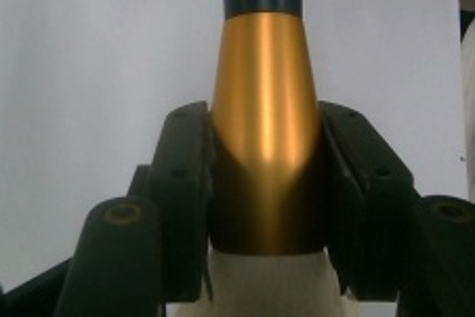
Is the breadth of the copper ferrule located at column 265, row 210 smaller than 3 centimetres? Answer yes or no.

yes

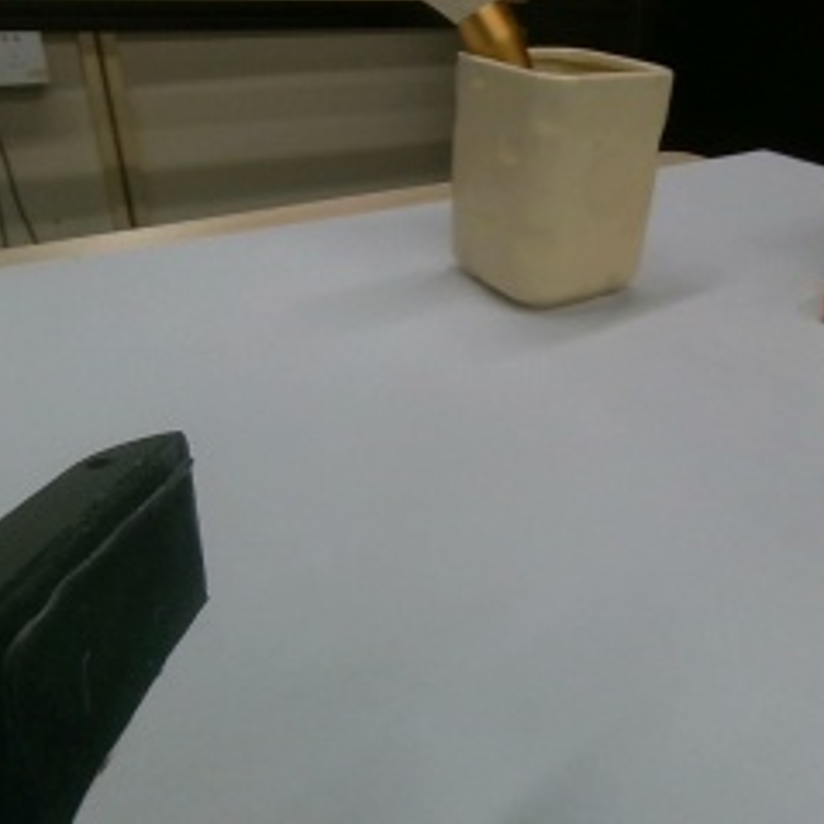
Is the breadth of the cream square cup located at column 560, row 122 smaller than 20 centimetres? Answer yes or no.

yes

